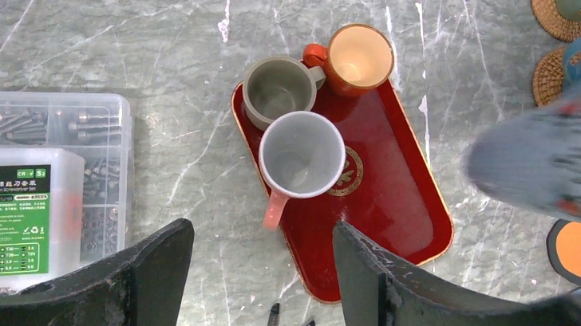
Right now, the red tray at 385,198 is 9.8 inches from the gripper tips.
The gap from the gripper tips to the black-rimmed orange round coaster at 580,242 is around 16.7 inches.
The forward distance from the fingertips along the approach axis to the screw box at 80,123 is 6.0 inches.
